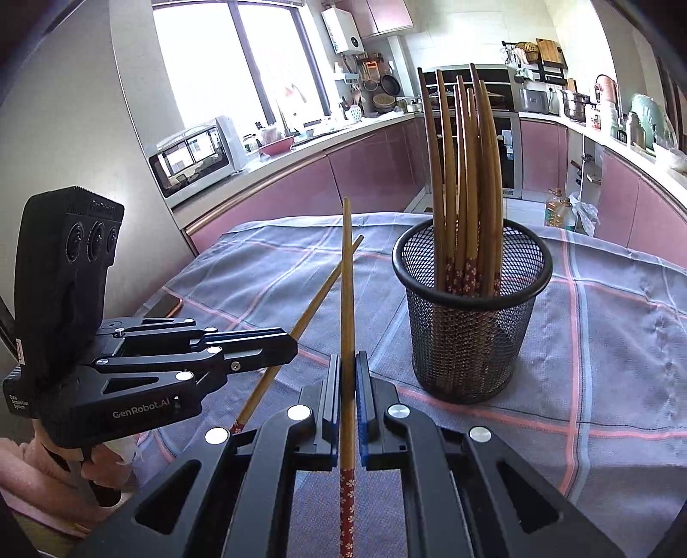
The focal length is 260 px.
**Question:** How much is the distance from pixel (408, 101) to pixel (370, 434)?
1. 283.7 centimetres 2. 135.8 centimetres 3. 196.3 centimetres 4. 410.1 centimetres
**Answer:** 1

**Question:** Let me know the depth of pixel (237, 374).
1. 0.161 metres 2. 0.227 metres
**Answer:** 2

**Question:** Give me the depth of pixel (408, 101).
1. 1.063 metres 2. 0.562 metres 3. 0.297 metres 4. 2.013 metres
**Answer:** 4

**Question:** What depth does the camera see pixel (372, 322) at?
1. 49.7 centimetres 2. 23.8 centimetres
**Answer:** 2

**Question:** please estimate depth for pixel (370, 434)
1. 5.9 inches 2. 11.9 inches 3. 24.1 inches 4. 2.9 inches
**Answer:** 4

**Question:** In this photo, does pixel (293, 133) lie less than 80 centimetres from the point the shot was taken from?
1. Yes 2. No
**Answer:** 2

